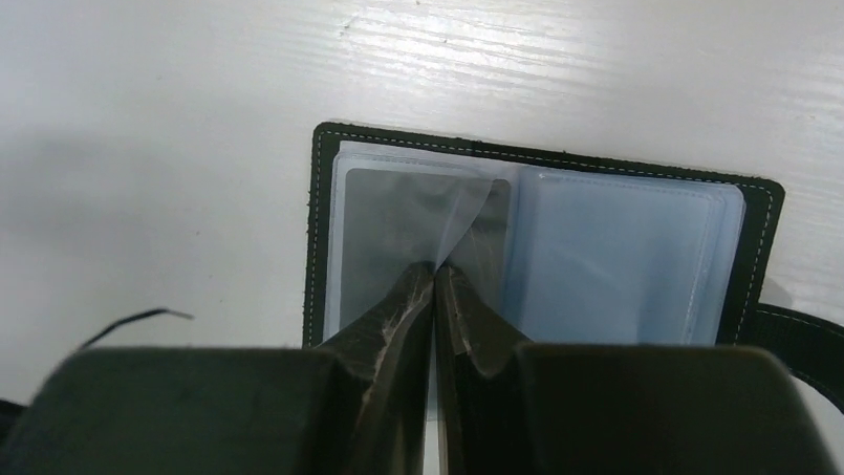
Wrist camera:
<question>Does the extended centerline of the gripper come within 4.9 cm of the card holder @ column 680, row 267? True or false?</question>
<answer>False</answer>
